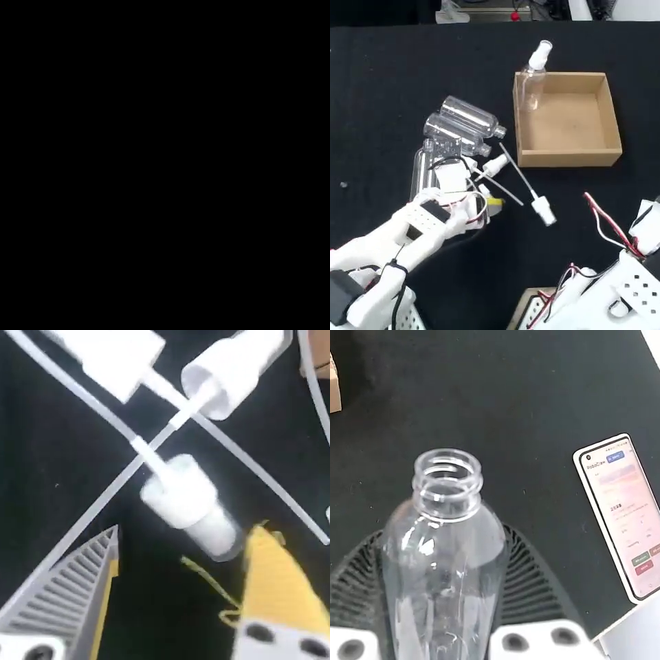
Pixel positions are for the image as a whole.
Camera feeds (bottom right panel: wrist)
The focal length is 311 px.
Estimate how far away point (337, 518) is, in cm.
24.2
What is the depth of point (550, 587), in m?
0.093
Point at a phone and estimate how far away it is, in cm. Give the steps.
Location: (626, 511)
Edges: (598, 442), (659, 589)
Apparent size = sqrt((659 - 598)^2 + (589 - 442)^2) = 159 px
Actual size: about 15.5 cm
Distance from the camera = focal length * actual size / apparent size = 311 * 15.5 / 159 = 30.3 cm
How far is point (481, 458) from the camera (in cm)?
28.0
